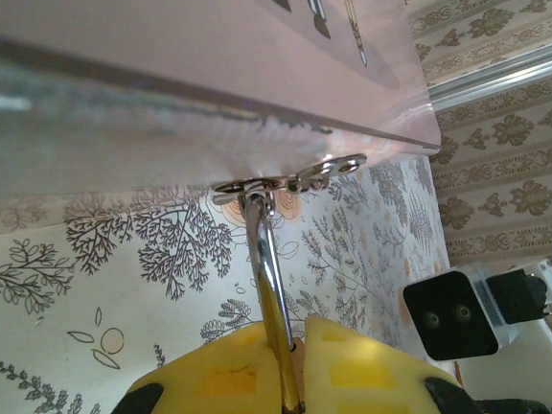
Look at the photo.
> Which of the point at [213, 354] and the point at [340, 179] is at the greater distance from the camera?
the point at [340, 179]
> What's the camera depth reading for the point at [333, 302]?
236 mm
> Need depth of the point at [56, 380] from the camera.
95 mm
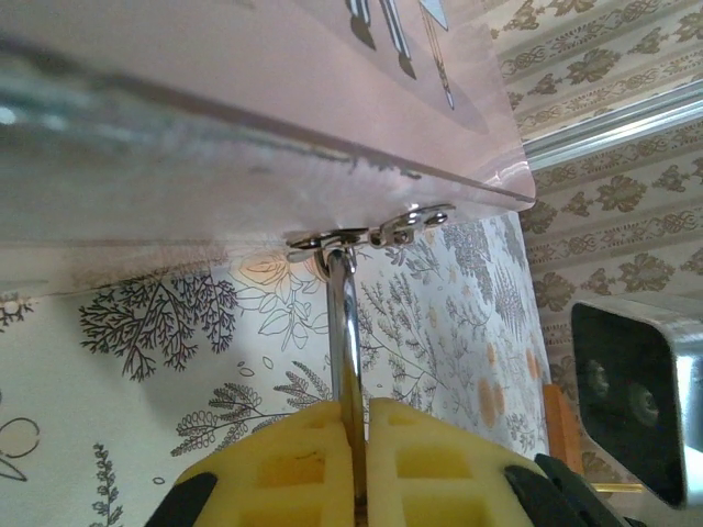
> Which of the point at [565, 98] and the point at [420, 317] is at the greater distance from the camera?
the point at [565, 98]
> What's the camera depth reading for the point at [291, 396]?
151 mm
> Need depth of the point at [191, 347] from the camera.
121 mm
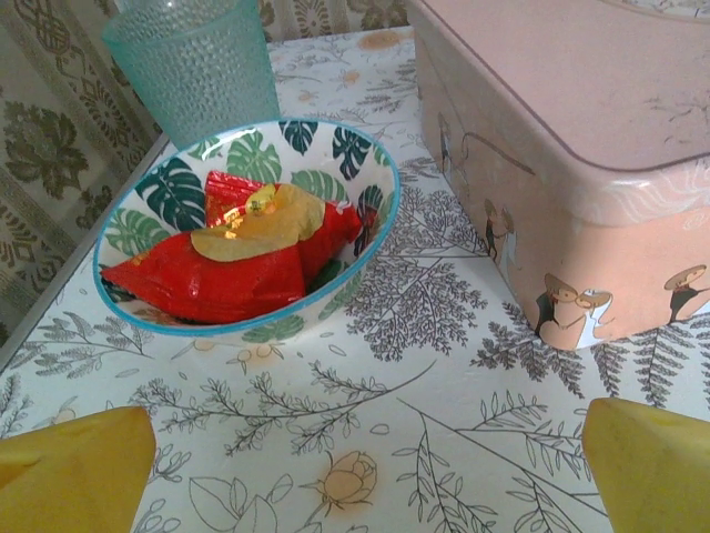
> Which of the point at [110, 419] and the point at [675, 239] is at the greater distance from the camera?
the point at [675, 239]
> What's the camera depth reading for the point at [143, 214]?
191 mm
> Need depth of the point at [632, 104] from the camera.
122 mm
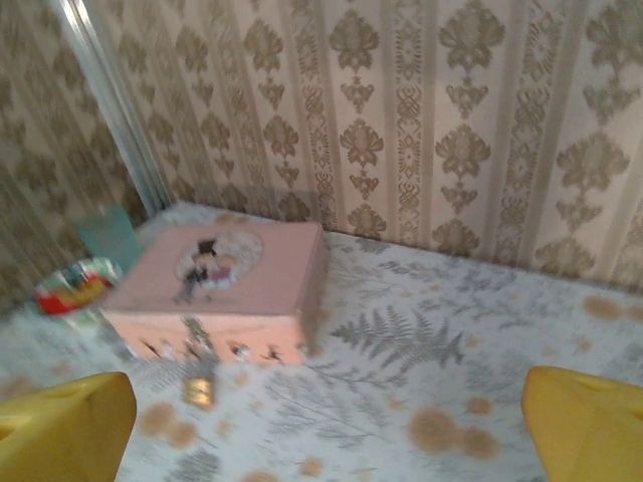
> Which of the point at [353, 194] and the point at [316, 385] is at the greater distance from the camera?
the point at [353, 194]
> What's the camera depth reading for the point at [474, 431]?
371 mm
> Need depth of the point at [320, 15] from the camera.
491 mm
